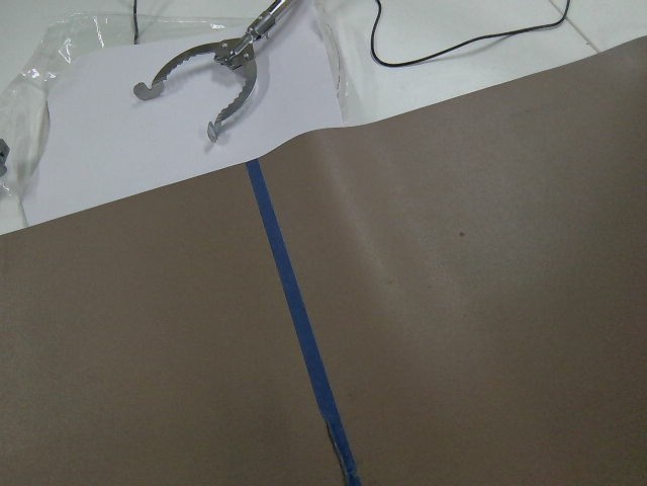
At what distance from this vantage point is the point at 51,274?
0.334 metres

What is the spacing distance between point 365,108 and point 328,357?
0.331 m

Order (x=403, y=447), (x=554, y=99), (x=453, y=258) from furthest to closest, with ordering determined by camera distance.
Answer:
(x=554, y=99), (x=453, y=258), (x=403, y=447)

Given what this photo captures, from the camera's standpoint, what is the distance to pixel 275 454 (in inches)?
10.40

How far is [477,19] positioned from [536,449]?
1.701 feet

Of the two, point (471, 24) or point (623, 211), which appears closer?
point (623, 211)

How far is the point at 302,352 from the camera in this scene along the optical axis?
290 mm

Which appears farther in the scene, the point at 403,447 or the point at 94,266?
the point at 94,266

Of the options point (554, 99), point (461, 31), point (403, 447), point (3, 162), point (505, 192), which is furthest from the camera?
point (461, 31)

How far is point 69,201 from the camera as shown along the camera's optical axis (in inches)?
19.11

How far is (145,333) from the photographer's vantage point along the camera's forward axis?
307 millimetres

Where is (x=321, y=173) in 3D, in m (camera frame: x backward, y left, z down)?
(-0.354, 0.002, -0.054)

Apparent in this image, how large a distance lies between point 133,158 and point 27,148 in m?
0.128

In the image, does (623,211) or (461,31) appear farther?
(461,31)

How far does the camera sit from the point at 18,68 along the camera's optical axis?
596mm

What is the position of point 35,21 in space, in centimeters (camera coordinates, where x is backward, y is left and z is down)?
(-64.1, 39.6, -30.7)

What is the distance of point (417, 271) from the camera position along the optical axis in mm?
310

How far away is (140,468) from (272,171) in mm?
215

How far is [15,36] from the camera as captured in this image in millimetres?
629

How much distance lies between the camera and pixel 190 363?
0.294 metres

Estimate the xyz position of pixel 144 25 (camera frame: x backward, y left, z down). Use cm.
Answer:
(-62.9, 24.1, -29.4)

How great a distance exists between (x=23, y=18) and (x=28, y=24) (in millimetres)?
20

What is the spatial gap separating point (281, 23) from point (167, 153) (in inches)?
8.81
